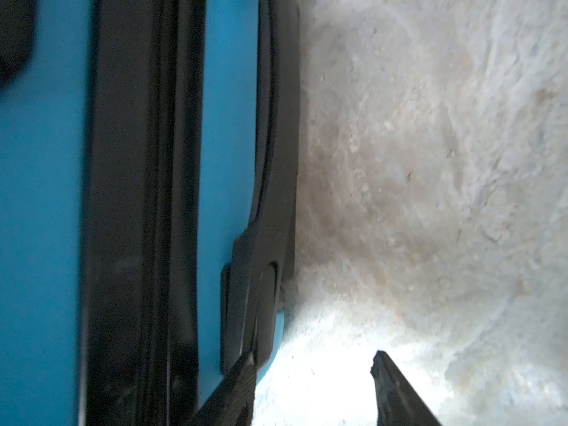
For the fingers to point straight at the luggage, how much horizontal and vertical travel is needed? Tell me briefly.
Just 4.6 cm left and 8.7 cm up.

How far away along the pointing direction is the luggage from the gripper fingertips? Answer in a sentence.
It's 1.4 cm.

